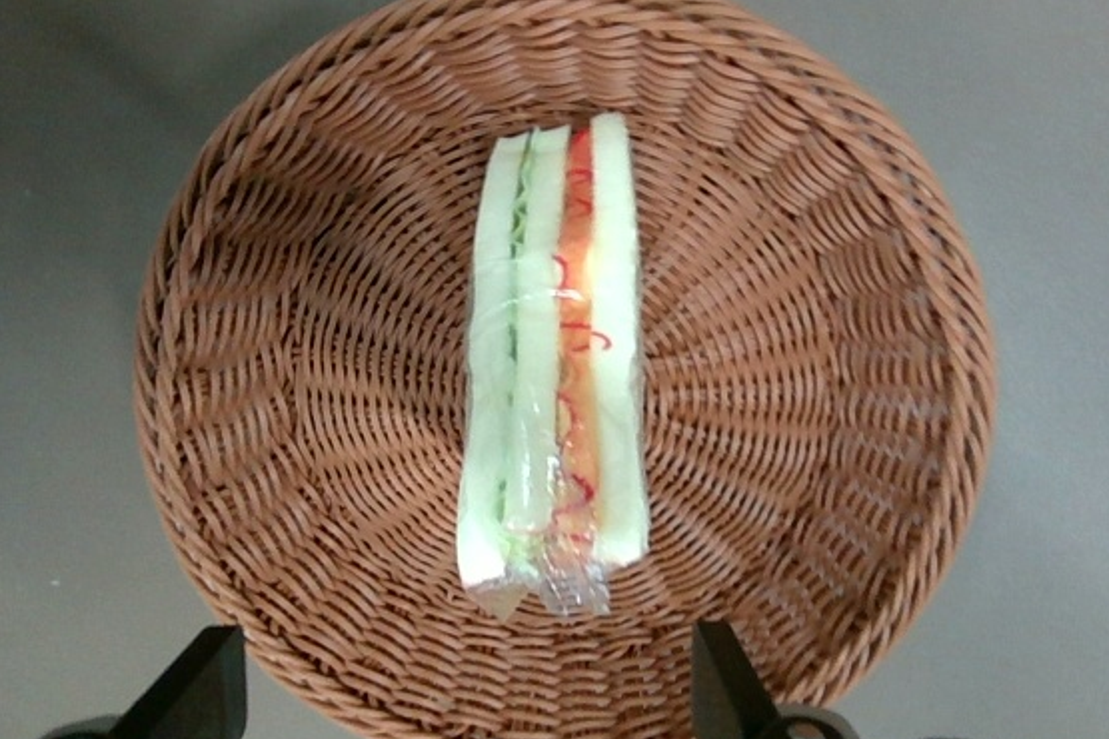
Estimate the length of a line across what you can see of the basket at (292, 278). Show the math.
Physical size ~ 28.8 cm
Edge pixels: (136, 378), (992, 378)
Apparent size = 992 - 136 = 856 px
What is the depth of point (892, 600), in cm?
27.2
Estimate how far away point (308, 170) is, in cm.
27.0
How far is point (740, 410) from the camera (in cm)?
29.9
